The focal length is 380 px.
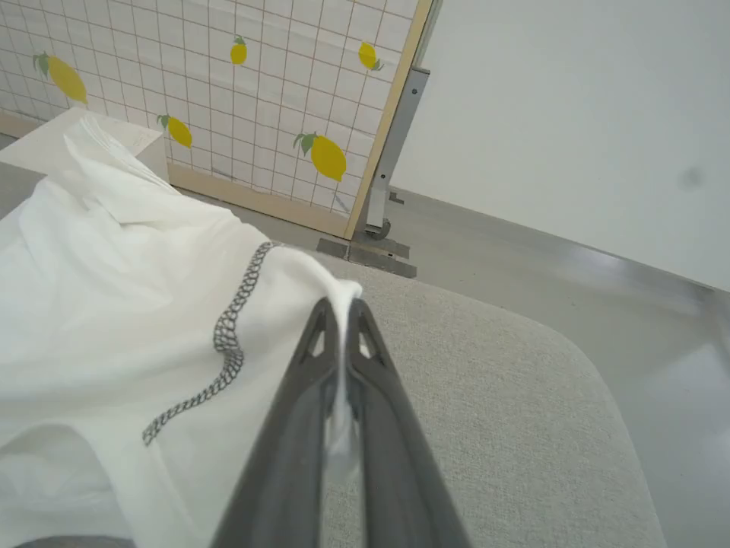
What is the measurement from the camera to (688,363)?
3.276ft

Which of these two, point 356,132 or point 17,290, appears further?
point 356,132

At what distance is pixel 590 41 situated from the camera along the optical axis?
0.74 m

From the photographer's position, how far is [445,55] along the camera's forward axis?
780 mm

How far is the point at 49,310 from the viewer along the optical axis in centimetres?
21.3

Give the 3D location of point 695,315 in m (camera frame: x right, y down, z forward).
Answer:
(0.955, 0.120, 1.146)

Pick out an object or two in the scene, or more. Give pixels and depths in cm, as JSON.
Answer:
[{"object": "garment", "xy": [68, 326], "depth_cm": 20.6}, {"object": "wheeled stand", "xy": [384, 221], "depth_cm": 94.4}]

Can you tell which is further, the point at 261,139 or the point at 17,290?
the point at 261,139

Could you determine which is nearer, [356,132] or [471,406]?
[471,406]

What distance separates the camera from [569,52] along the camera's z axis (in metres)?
0.75

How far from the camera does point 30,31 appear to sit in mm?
662

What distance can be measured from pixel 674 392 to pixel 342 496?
1020 mm

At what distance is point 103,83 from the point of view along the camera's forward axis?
28.61 inches

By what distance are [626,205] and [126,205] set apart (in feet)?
3.57

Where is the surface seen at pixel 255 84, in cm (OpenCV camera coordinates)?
(-21.1, -36.5, 69.6)

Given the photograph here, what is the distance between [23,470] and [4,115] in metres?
1.08

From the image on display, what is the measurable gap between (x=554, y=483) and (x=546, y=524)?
0.111 ft

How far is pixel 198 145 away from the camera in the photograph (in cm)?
80.6
